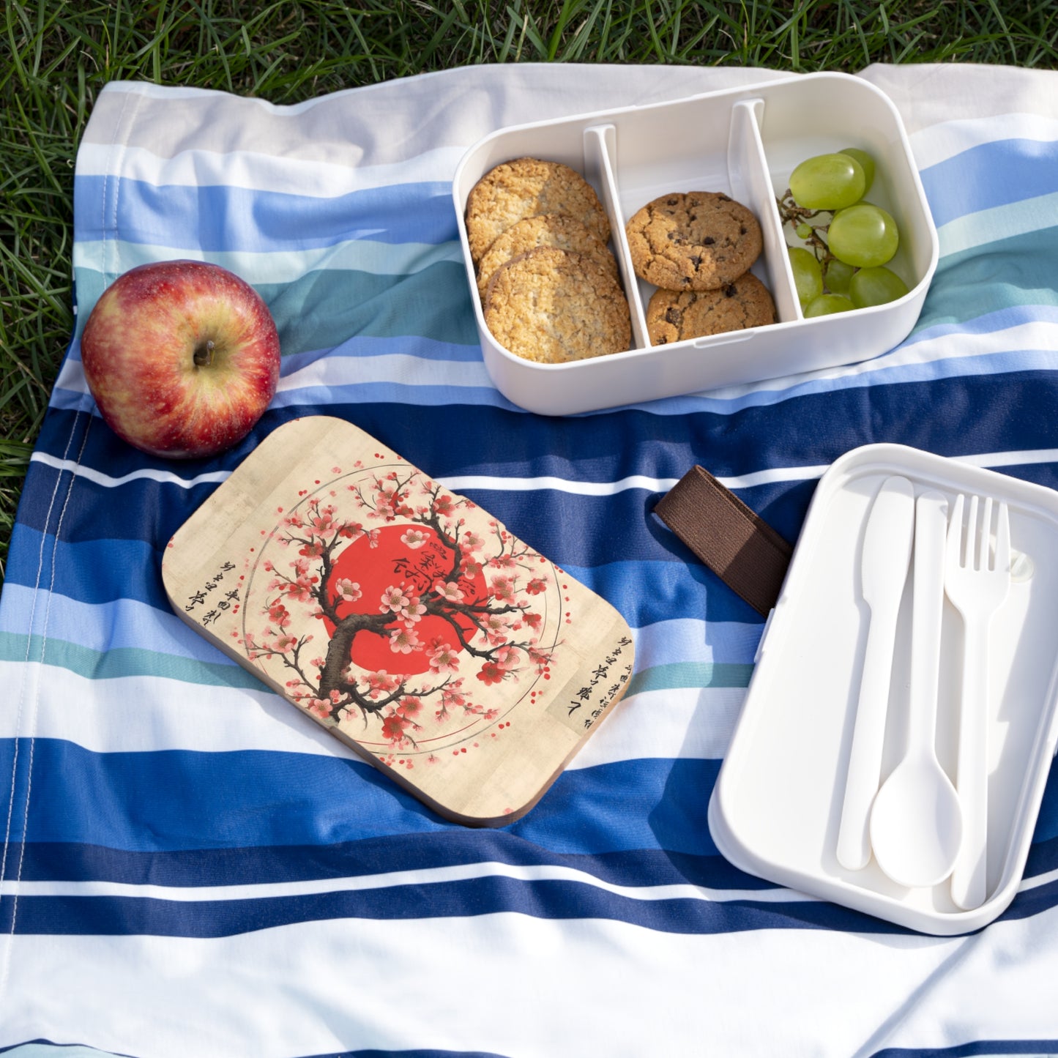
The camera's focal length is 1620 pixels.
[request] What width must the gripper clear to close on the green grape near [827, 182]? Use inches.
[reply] 0.8 inches
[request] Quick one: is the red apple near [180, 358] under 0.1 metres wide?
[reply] Yes
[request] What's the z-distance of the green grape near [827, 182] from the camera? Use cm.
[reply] 61.3 centimetres
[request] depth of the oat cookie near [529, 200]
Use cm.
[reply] 62.7 centimetres
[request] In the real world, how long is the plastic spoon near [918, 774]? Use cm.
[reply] 13.8 centimetres
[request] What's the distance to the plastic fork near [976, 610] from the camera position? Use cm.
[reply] 58.5 centimetres
